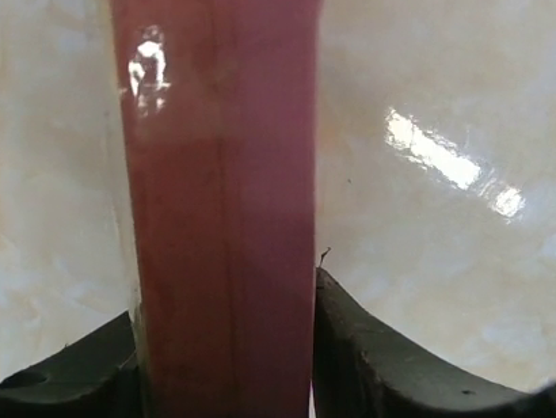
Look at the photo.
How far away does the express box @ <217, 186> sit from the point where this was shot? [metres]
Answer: Roughly 0.074 m
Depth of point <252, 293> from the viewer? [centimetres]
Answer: Roughly 8.0 cm
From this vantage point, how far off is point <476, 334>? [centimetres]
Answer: Roughly 16.7 cm
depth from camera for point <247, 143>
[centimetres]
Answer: Roughly 7.3 cm
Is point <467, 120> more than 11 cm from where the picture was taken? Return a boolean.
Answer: True
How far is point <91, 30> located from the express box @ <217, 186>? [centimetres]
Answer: Roughly 9.2 cm
